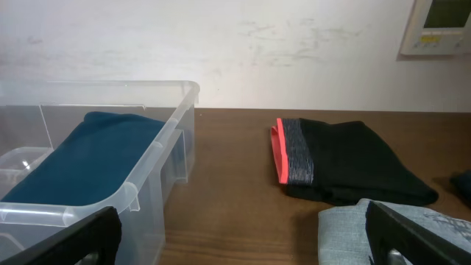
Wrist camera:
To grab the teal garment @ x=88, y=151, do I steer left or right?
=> The teal garment @ x=88, y=151? left.
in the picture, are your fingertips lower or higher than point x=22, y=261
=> The fingertips are higher in the picture.
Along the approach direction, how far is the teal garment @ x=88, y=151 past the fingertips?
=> 20.4 cm in the pointing direction.
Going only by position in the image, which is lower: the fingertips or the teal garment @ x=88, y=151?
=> In the image, the fingertips appear lower than the teal garment @ x=88, y=151.
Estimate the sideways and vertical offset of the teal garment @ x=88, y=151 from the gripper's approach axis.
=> Shift 19.5 cm left and 8.4 cm down.
